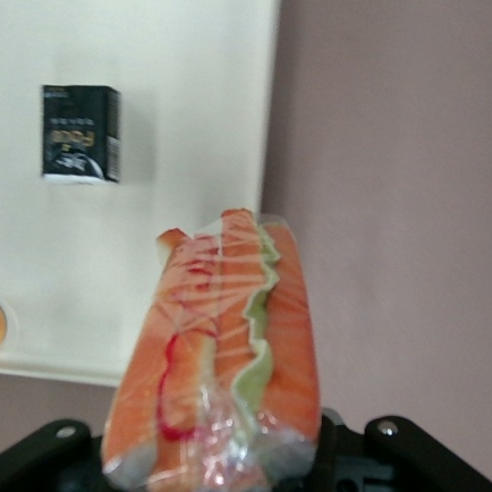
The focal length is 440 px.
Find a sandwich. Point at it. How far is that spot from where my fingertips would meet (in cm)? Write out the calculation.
Where the fingertips would meet: at (243, 385), depth ≈ 15.5 cm
Sandwich: at (222, 361), depth ≈ 9.1 cm
Forward = object depth - fingertip depth = 9.1 - 15.5 = -6.4 cm
Right of the fingertips ≈ 0.0 cm
Down from the fingertips ≈ -2.7 cm
Straight-line distance = √(forward² + right² + down²) = √((-6.4)² + 0.0² + (-2.7)²) = 6.9 cm
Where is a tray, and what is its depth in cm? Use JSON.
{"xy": [211, 100], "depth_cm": 35.0}
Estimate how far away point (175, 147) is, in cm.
35.3
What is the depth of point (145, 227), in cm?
35.7
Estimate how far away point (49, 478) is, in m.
0.098
